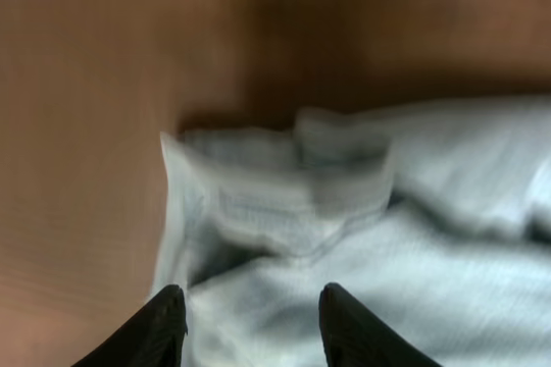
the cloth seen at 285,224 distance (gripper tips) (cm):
7.9
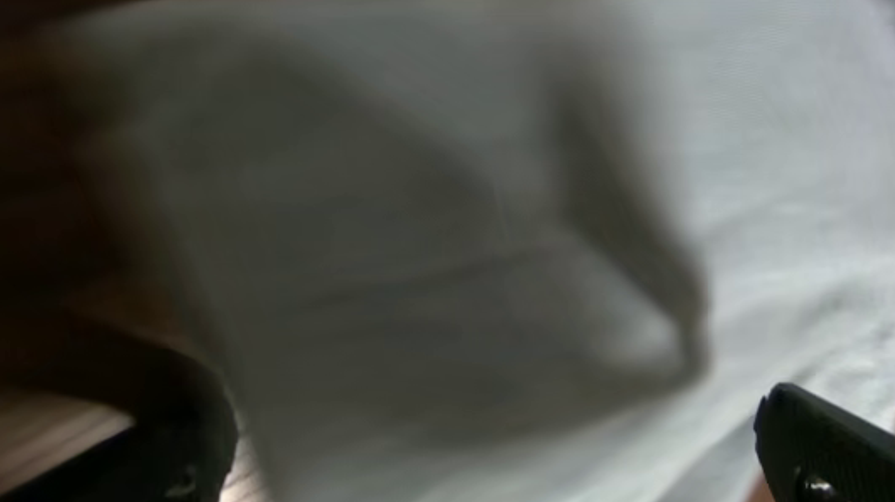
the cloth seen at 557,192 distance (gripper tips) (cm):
6.2
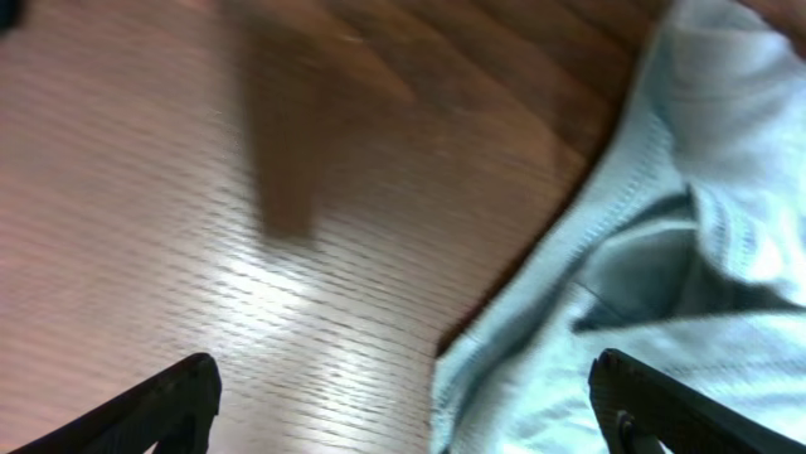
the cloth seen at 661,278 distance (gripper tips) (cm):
10.5
